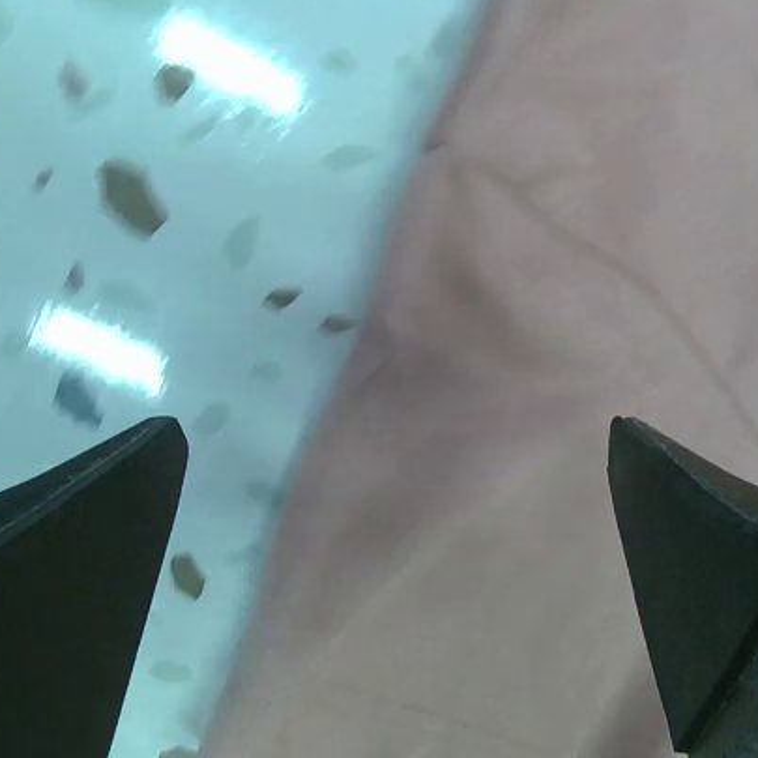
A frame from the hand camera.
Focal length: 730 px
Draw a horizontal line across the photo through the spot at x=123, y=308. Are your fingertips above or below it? below
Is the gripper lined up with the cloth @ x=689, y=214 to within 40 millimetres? no
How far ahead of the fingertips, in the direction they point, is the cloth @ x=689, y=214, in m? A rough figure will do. approximately 0.08 metres
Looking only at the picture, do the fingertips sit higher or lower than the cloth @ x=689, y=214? lower
